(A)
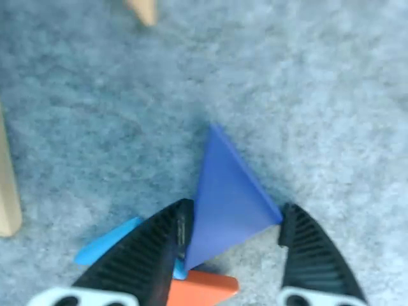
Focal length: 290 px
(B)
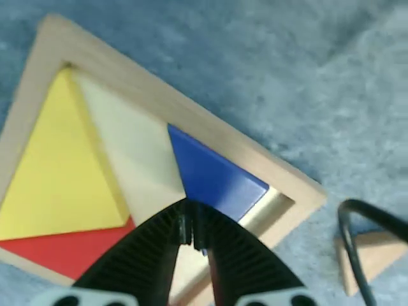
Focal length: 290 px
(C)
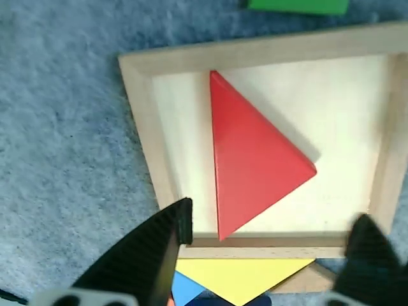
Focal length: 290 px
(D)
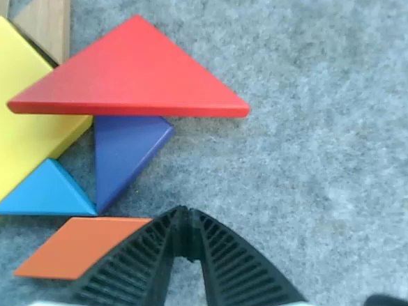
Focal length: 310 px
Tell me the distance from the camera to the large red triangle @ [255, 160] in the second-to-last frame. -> Along the camera's viewing axis, the large red triangle @ [255, 160] in the second-to-last frame is 13.7 cm out.
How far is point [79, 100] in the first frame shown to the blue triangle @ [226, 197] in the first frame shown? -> Between point [79, 100] in the first frame shown and the blue triangle @ [226, 197] in the first frame shown, the distance is 6.3 cm.
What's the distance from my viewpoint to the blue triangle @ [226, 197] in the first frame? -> Seen from the camera, the blue triangle @ [226, 197] in the first frame lies at a depth of 10.7 cm.
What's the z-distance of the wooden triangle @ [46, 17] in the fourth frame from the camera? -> The camera sees the wooden triangle @ [46, 17] in the fourth frame at a depth of 14.6 cm.
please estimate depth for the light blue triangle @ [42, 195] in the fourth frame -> From the lens, the light blue triangle @ [42, 195] in the fourth frame is about 13.3 cm away.
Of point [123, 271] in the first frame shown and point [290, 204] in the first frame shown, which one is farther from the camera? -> Depth comparison of point [290, 204] in the first frame shown and point [123, 271] in the first frame shown: the farther is point [290, 204] in the first frame shown.
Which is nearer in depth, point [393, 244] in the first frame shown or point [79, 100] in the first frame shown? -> Between point [79, 100] in the first frame shown and point [393, 244] in the first frame shown, the nearer to the camera turns out to be point [79, 100] in the first frame shown.
